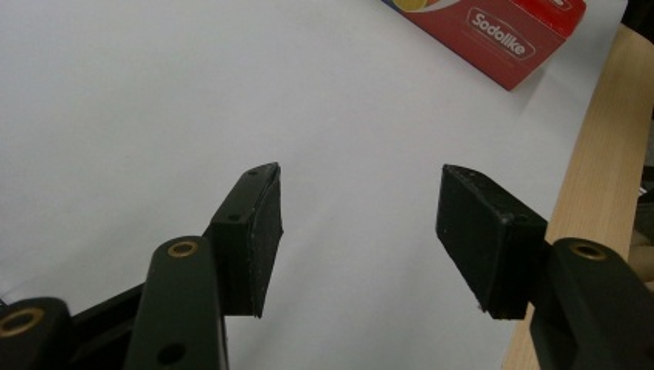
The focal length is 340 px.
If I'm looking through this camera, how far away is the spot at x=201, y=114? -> 18.9 cm, roughly.
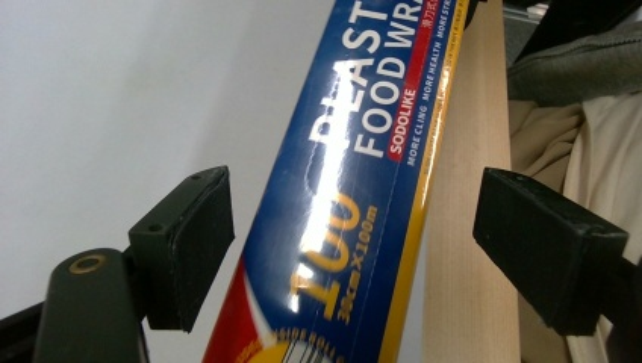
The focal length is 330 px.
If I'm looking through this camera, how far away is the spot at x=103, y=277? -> 6.1 cm, roughly.
